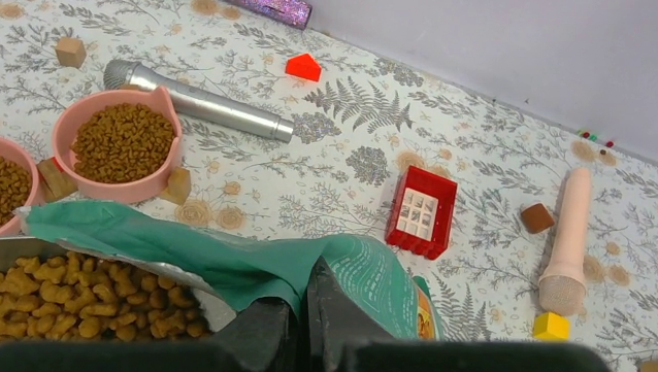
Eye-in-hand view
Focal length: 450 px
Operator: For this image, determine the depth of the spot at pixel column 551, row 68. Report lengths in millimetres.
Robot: 668 mm
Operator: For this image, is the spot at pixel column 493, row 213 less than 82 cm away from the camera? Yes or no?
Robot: yes
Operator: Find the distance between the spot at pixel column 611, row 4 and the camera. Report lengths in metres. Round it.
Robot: 0.58 m
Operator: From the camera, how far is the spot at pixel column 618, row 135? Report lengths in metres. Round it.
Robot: 0.73 m
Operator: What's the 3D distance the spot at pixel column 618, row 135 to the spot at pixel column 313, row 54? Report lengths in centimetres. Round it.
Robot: 50 cm
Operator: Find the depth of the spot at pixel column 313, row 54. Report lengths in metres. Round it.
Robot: 0.67 m
